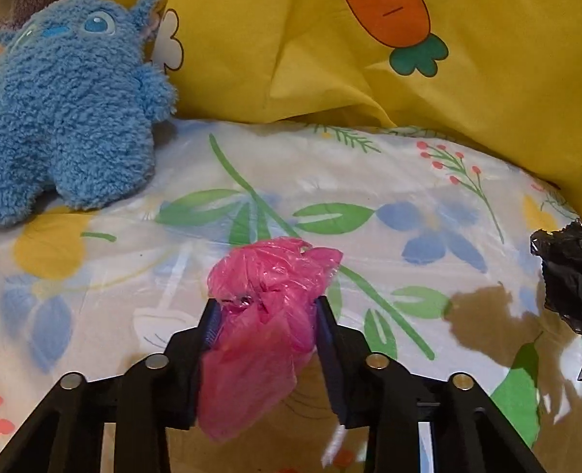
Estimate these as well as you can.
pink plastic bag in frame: Yes.
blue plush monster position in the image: x=62, y=105
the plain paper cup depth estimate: Plain paper cup not found.
